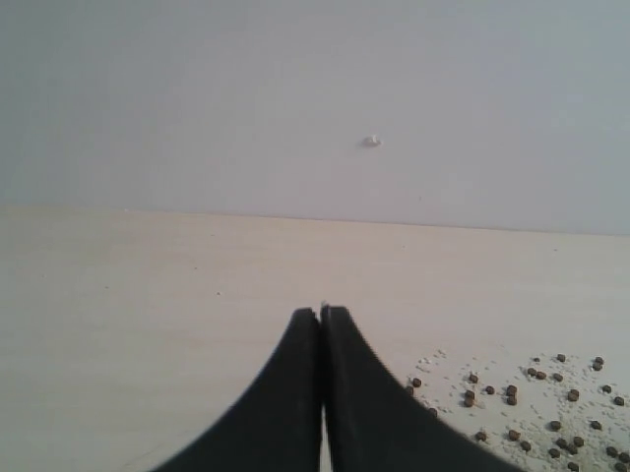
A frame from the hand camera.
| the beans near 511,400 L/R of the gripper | Right. |
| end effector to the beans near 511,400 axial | 23 centimetres. |
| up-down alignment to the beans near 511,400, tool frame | Down: 22 centimetres. |
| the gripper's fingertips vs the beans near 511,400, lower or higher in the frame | Higher. |
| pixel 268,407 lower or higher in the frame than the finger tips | Lower. |
